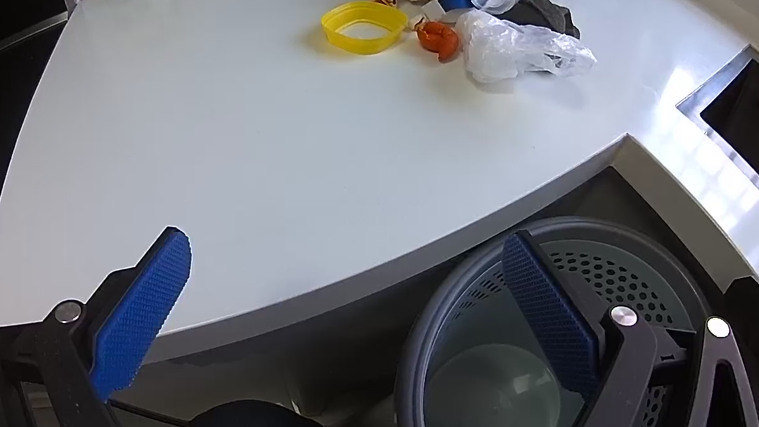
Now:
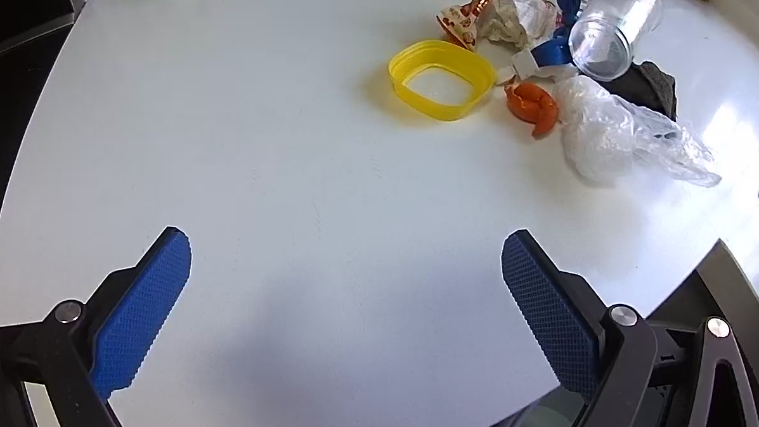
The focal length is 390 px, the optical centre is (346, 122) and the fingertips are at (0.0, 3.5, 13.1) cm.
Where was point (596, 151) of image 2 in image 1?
[482, 57]
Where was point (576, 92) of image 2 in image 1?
[470, 22]
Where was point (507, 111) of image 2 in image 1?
[419, 46]
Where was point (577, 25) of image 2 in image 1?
out of view
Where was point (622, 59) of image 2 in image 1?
out of view
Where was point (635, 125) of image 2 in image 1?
[515, 35]
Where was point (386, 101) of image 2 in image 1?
[322, 47]
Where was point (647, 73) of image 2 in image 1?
[537, 5]
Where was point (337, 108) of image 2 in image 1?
[283, 54]
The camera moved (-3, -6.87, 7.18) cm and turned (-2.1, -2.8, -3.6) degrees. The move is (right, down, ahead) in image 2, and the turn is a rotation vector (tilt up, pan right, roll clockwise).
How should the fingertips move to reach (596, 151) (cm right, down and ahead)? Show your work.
Same point in image 1: (482, 57)
Lens distortion: too large to triangulate
Estimated depth ~ 19.9 cm
Right of the camera ~ 15.0 cm
Down from the camera ~ 1.7 cm
From the fingertips = (right, down, depth) - fingertips = (15.0, 1.7, 19.9) - (0.0, 3.5, 13.1) = (15.0, -1.8, 6.8) cm
Between the fingers? no
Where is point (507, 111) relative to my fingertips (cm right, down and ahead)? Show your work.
Same point in image 1: (419, 46)
Lens distortion: small
With the camera's turn undone = (419, 46) rotated by (2.1, 2.8, 3.6) degrees = (445, 36)
Parallax in y = 36 - 111 = -75 px
Pixels from centre = 36 - 122 = -86 px
Depth = (focal length * move down - pixels from centre * move ahead) / parallax = (390 * (-6.87) - (-86) * 7.18) / (-75) = (-2679.3 - (-617.48)) / (-75) = -2061.82 / (-75) = 27.5 cm
Right of the camera ~ 12.1 cm
Down from the camera ~ -0.8 cm
From the fingertips = (right, down, depth) - fingertips = (12.1, -0.8, 27.5) - (0.0, 3.5, 13.1) = (12.1, -4.3, 14.4) cm
Between the fingers? no
